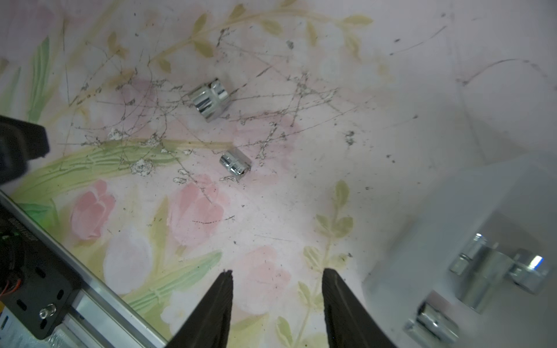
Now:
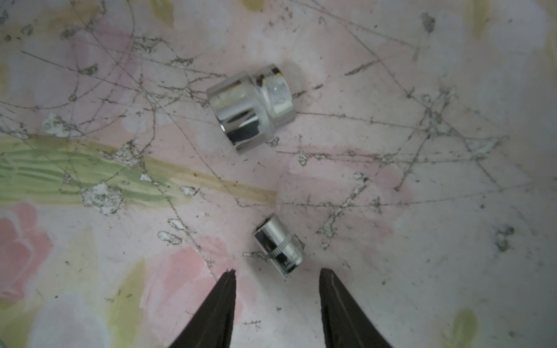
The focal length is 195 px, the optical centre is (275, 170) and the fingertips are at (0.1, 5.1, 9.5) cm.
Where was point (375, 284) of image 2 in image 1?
[291, 178]
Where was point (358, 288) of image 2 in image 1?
[283, 183]
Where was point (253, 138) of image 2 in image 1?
[213, 115]
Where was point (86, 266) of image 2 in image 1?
[135, 208]
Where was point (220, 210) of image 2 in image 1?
[205, 158]
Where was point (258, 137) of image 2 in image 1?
[215, 113]
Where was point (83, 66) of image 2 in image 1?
[128, 101]
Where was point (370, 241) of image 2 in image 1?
[284, 156]
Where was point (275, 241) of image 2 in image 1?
[229, 161]
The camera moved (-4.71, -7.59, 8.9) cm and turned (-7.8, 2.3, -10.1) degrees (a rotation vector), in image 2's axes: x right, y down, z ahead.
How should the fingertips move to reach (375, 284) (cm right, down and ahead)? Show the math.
Same point in image 1: (291, 178)
Lens distortion: small
With the camera's turn undone = (291, 178) rotated by (7.8, -2.3, 10.1) degrees = (284, 154)
Shift in y = 154 - 284 = -130 px
Pixels from centre = 154 - 170 = -16 px
Depth = (focal length * move down - pixels from centre * move ahead) / shift = (195 * (-7.59) - (-16) * 8.9) / (-130) = (-1480.05 - (-142.4)) / (-130) = -1337.65 / (-130) = 10.3 cm
Right of the camera ≈ 5.3 cm
Down from the camera ≈ 5.6 cm
From the fingertips = (right, down, depth) - fingertips = (5.3, 5.6, 10.3) - (0.1, 5.1, 9.5) = (5.2, 0.5, 0.8) cm
Would closing now pinch that exact spot? no
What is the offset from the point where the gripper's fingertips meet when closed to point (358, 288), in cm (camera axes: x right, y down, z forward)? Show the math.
Same point in image 1: (283, 183)
Lens distortion: small
With the camera's turn undone = (283, 183) rotated by (7.8, -2.3, 10.1) degrees = (275, 157)
Shift in y = 157 - 288 = -131 px
Pixels from centre = 157 - 170 = -13 px
Depth = (focal length * move down - pixels from centre * move ahead) / shift = (195 * (-7.59) - (-13) * 8.9) / (-131) = (-1480.05 - (-115.7)) / (-131) = -1364.35 / (-131) = 10.4 cm
Right of the camera ≈ 4.4 cm
Down from the camera ≈ 5.9 cm
From the fingertips = (right, down, depth) - fingertips = (4.4, 5.9, 10.4) - (0.1, 5.1, 9.5) = (4.3, 0.8, 0.9) cm
Would closing now pinch that exact spot? maybe
